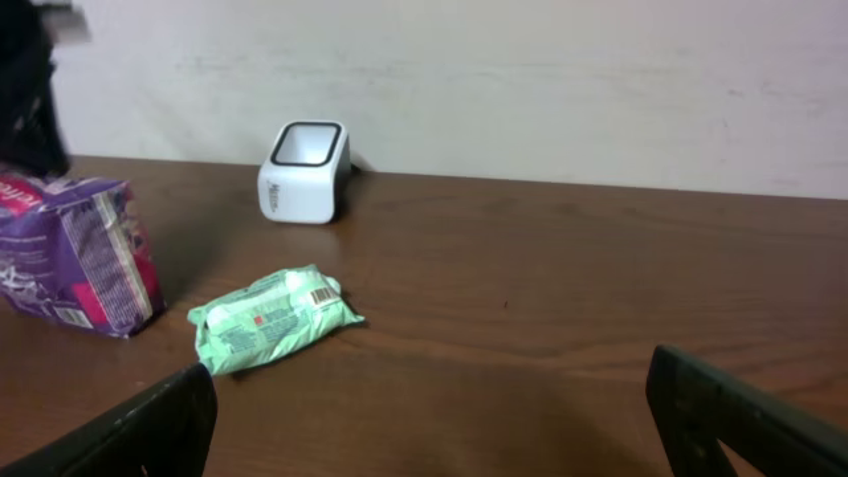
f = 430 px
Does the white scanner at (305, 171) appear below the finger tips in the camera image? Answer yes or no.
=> No.
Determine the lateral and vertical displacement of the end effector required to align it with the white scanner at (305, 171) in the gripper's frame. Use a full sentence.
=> To line the gripper up with the white scanner at (305, 171) in its own frame, it should move 12.8 cm left and 5.9 cm down.
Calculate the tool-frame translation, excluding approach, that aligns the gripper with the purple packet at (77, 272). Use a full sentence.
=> To center the purple packet at (77, 272) on the tool axis, the gripper moves 24.3 cm left and 7.7 cm down.
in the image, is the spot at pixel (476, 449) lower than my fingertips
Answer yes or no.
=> Yes.
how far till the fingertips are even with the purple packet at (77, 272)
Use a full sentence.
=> The forward offset of the purple packet at (77, 272) from the gripper's fingertips along the tool axis is 18.9 cm.
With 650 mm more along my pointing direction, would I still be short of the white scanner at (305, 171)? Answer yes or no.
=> No
